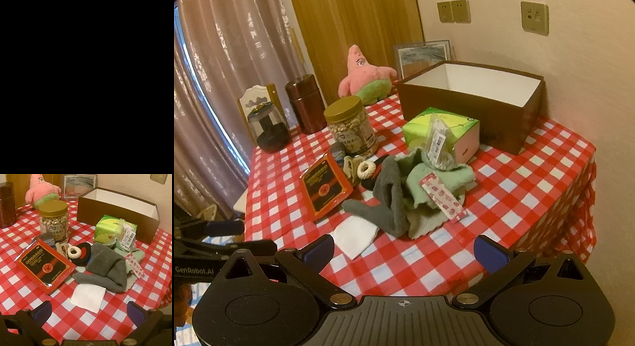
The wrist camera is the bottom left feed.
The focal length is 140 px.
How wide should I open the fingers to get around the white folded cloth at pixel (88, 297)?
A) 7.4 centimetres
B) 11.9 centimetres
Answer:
A)
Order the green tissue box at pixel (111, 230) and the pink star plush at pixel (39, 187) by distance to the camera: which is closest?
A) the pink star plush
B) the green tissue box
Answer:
B)
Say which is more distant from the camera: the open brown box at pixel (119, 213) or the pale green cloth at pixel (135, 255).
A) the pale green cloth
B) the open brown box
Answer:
B)
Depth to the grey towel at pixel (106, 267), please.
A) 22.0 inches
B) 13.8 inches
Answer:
B)
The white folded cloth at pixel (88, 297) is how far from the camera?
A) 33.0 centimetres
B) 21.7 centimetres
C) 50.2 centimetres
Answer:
A)
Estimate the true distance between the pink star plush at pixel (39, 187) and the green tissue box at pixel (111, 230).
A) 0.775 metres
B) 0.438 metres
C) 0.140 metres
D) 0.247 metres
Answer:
B)
